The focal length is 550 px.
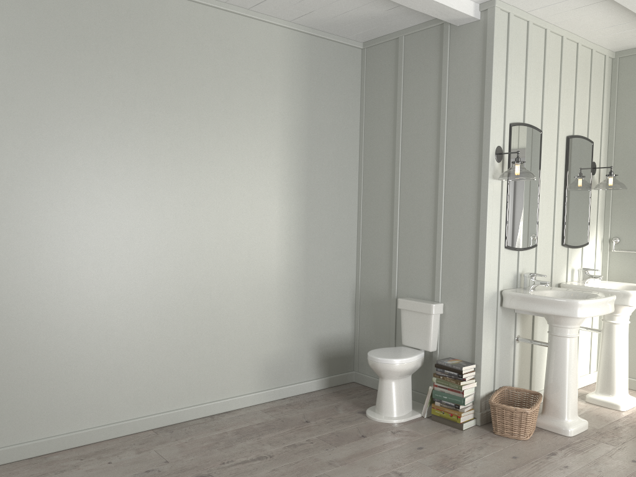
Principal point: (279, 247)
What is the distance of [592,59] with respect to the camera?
4341 mm

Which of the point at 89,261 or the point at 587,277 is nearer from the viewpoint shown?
the point at 89,261

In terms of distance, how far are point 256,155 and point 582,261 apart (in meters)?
2.77

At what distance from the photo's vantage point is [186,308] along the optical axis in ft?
11.8

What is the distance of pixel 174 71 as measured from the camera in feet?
11.4

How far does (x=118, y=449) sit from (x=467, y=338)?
92.4 inches

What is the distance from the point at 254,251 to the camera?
391 centimetres

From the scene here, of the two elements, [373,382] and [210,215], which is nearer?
[210,215]

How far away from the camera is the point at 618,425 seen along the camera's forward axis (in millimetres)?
3708

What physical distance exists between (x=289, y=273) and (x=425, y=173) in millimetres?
1233

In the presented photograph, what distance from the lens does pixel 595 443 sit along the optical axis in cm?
341

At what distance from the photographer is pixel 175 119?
11.4 ft

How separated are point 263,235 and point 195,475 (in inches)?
66.9

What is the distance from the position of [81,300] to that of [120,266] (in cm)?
30

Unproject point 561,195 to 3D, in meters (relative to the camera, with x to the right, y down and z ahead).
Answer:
(2.14, -0.39, 4.18)

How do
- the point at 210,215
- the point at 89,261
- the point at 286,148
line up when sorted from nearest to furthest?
the point at 89,261, the point at 210,215, the point at 286,148

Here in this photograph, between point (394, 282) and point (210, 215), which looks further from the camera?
point (394, 282)

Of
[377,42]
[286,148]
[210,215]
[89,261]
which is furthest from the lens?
[377,42]

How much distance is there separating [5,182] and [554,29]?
3798 millimetres

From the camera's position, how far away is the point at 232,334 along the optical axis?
3838 millimetres

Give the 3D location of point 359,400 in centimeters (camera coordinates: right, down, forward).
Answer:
(60, 115, 413)

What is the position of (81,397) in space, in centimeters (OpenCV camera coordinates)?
(-116, 88, 322)

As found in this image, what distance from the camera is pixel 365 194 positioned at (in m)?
4.45
